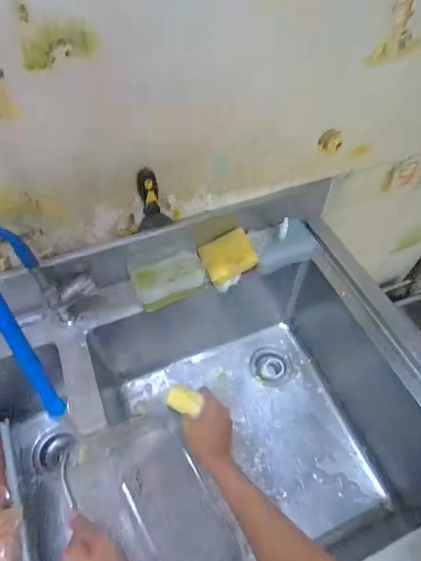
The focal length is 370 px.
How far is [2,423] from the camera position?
75.6 centimetres

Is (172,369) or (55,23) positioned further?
(172,369)

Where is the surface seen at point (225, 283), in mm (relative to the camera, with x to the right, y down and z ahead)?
(31, 5, 752)

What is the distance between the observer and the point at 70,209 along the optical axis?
1.990 feet

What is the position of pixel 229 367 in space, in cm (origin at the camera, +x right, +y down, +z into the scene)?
(5.0, 22.8, 96.4)

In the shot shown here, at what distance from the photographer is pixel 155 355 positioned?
98.5 cm

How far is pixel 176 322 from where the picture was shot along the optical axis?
1.01 meters

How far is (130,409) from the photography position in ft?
2.95

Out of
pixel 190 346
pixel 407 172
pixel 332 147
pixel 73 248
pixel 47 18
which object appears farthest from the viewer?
pixel 190 346

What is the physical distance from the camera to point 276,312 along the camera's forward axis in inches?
42.60

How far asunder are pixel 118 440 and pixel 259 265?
16.26 inches

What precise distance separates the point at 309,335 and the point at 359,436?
0.863 ft

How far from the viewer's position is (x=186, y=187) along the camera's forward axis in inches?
26.77

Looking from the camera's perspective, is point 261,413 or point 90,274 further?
point 261,413

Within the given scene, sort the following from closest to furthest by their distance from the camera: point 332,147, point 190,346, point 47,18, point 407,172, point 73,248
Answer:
point 47,18, point 73,248, point 332,147, point 407,172, point 190,346

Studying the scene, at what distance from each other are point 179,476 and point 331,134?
0.66 meters

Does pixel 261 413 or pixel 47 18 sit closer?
pixel 47 18

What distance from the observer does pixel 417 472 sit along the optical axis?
0.73 metres

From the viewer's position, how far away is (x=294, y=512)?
0.80 meters

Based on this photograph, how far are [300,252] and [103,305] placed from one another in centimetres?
41.8

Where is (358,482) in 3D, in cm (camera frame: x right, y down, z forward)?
(32.6, 44.8, 81.8)

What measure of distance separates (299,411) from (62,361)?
22.49 inches

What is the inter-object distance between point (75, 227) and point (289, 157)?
415mm
